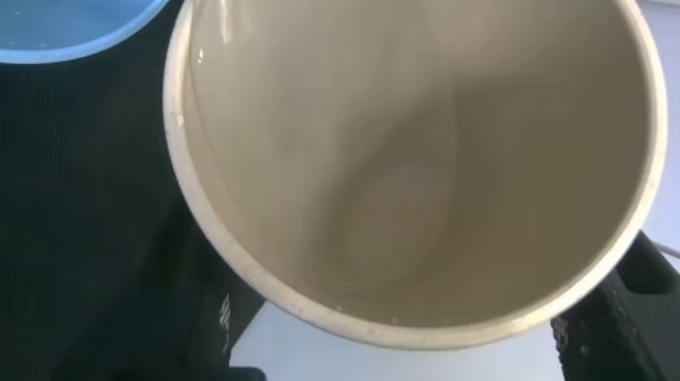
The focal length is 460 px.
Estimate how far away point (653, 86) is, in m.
0.077
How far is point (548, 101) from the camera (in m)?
0.100
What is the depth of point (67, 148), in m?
0.209
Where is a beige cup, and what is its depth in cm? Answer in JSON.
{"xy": [414, 120], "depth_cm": 12.7}
